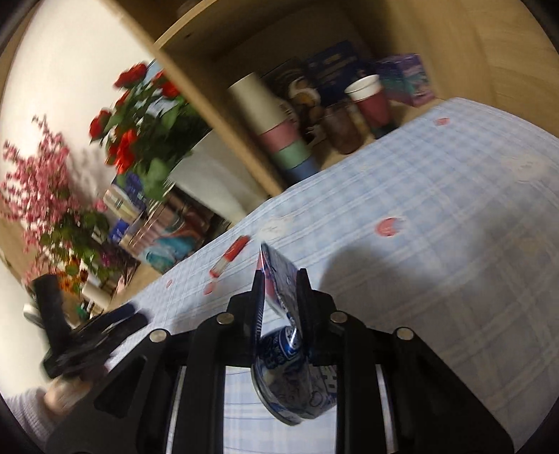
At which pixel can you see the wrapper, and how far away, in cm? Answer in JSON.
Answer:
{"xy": [232, 257], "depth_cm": 34.2}

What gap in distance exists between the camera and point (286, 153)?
382mm

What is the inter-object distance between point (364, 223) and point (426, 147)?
0.495 ft

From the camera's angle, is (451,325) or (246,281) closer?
(451,325)

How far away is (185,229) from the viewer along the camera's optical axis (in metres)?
0.478

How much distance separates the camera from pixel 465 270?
120 millimetres

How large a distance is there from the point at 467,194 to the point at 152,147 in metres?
0.451

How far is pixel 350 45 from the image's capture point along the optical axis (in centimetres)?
41.8

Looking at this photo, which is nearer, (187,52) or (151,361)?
(151,361)

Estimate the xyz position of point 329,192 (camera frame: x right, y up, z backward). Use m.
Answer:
(0.072, 0.049, -0.308)

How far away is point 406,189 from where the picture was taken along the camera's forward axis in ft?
0.709

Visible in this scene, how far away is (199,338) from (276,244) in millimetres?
237

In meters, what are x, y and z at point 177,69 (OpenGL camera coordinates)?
(-0.157, 0.241, -0.243)

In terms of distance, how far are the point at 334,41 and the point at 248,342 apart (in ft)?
2.314

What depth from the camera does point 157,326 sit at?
34.9 cm

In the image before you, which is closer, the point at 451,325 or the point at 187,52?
the point at 451,325

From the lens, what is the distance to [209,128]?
358 mm

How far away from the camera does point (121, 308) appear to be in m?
0.247
